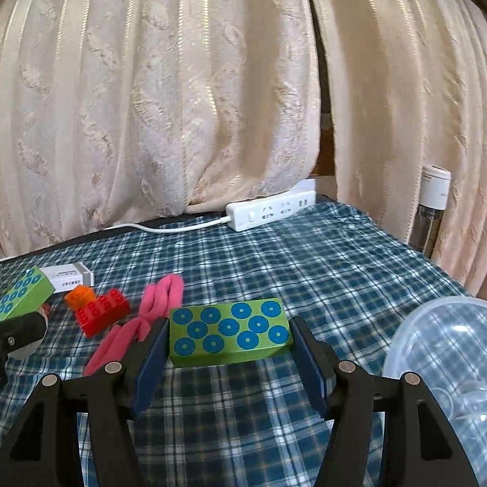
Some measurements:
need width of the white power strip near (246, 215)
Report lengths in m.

0.046 meters.

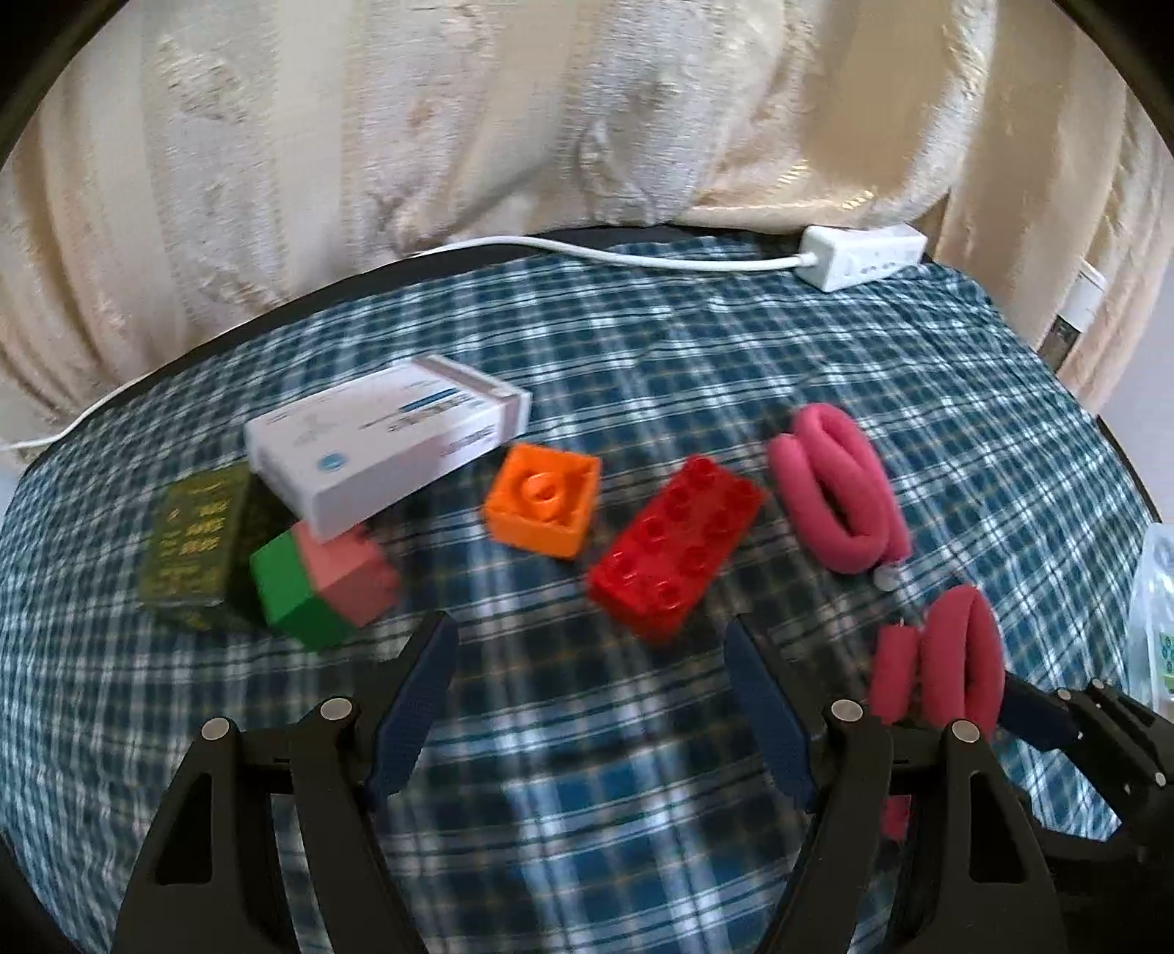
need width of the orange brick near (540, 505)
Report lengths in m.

0.035 meters.

